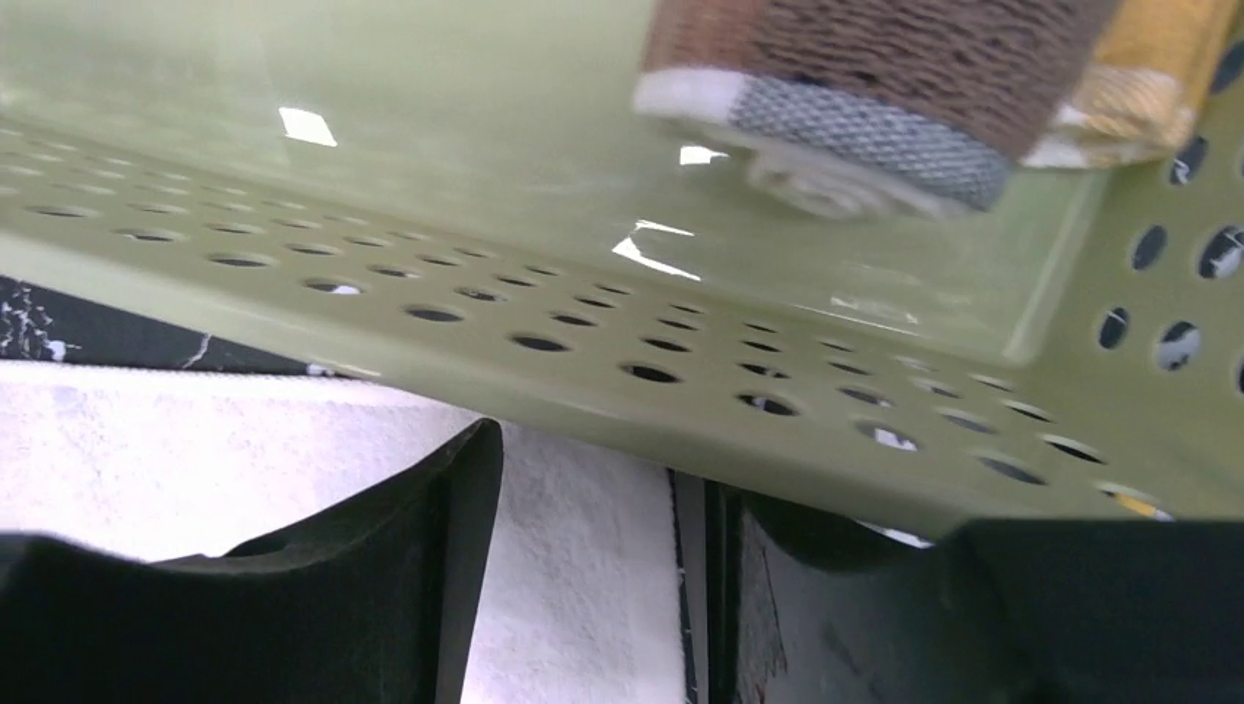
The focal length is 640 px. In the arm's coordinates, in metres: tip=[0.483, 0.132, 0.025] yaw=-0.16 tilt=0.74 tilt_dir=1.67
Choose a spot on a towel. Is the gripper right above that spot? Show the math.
Towel: pixel (888, 99)
Where the gripper would land: (596, 422)
Error right in the picture ≈ 0.051 m
Error up in the picture ≈ 0.060 m
Picture right, in the arm's axes = (cos(yaw), sin(yaw)) = (cos(-0.16), sin(-0.16)) = (0.987, -0.159)
Picture up, in the arm's axes = (-sin(yaw), cos(yaw)) = (0.159, 0.987)
Move = error right × picture right + error up × picture up = 0.051 × (0.987, -0.159) + 0.060 × (0.159, 0.987) = (0.060, 0.051) m
Target = tip + move = (0.483, 0.132) + (0.060, 0.051) = (0.543, 0.183) m
Distance to move = √(0.060² + 0.051²) = 0.079 m
Lined up (within 0.02 m)? 0.079 ≥ 0.02, so no
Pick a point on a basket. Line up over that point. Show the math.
Basket: pixel (360, 184)
Where the gripper would land: (596, 422)
Error right in the picture ≈ -0.058 m
Error up in the picture ≈ 0.058 m
Picture right, in the arm's axes = (cos(yaw), sin(yaw)) = (cos(-0.16), sin(-0.16)) = (0.987, -0.159)
Picture up, in the arm's axes = (-sin(yaw), cos(yaw)) = (0.159, 0.987)
Move = error right × picture right + error up × picture up = -0.058 × (0.987, -0.159) + 0.058 × (0.159, 0.987) = (-0.048, 0.066) m
Target = tip + move = (0.483, 0.132) + (-0.048, 0.066) = (0.435, 0.198) m
Distance to move = √((-0.048)² + 0.066²) = 0.082 m
Already lined up (within 0.02 m)? 0.082 ≥ 0.02, so no
